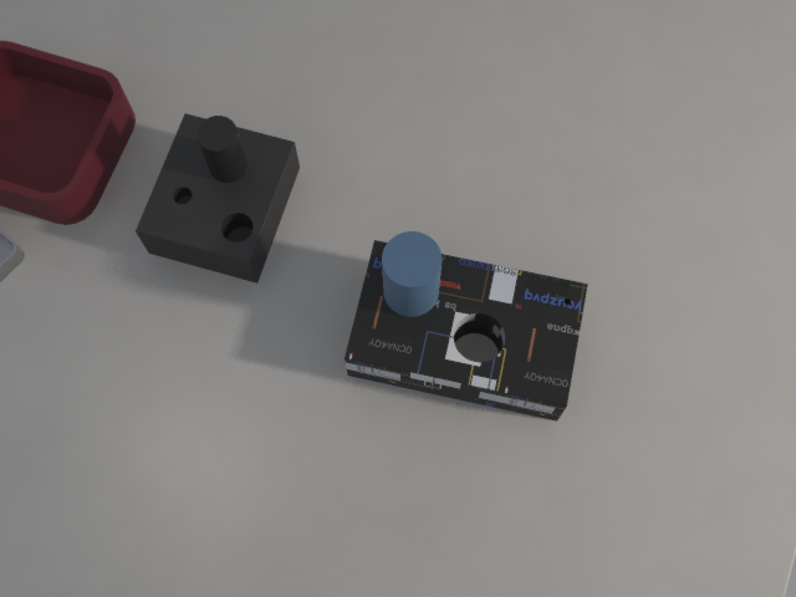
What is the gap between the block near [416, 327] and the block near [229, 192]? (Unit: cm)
8.2 cm

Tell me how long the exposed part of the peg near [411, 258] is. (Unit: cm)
5.9 cm

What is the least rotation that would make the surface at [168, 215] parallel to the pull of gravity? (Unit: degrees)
90 degrees

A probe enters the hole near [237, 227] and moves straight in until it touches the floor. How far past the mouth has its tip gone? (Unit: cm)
2.5 cm

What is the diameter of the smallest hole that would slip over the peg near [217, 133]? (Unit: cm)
2.8 cm

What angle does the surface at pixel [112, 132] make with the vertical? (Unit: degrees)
1 degree

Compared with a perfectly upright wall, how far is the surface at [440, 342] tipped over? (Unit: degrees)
90 degrees

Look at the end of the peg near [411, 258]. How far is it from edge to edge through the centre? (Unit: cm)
3.9 cm

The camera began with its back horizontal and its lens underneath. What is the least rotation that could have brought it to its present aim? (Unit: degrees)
20 degrees

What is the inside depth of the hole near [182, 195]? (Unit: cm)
1.5 cm

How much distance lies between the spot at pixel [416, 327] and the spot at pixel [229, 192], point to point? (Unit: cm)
17.4 cm

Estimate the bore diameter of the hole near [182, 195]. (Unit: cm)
1.4 cm

